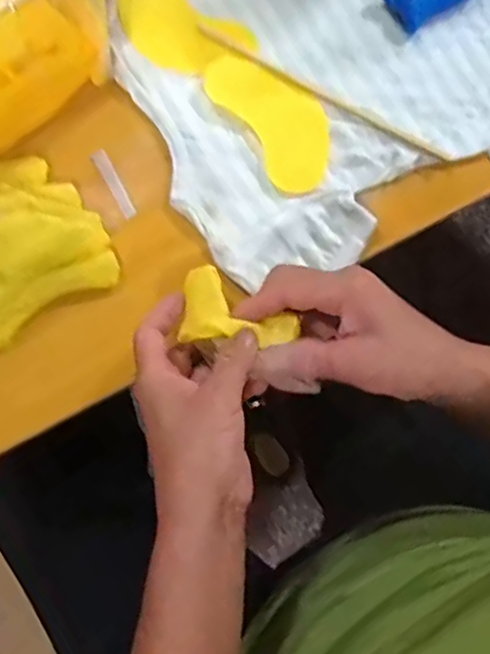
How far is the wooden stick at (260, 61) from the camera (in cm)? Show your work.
Edge pixels: (203, 16), (442, 160)
Physical size ≈ 21.9 cm
Apparent size = √((442 − 203)² + (160 − 16)²) = 279 px
Focal length ≈ 590 px
Distance = focal length × physical size ÷ apparent size = 590 × 21.9 ÷ 279 = 46.3 cm
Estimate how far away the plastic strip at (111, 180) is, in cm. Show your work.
Edge pixels: (96, 151), (133, 217)
Physical size ≈ 5.8 cm
Apparent size = √((133 − 96)² + (217 − 151)²) = 76 px
Distance = focal length × physical size ÷ apparent size = 590 × 5.8 ÷ 76 = 45.0 cm
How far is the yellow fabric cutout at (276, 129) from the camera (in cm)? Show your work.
Edge pixels: (226, 53), (322, 184)
Physical size ≈ 12.6 cm
Apparent size = √((322 − 226)² + (184 − 53)²) = 162 px
Distance = focal length × physical size ÷ apparent size = 590 × 12.6 ÷ 162 = 45.9 cm
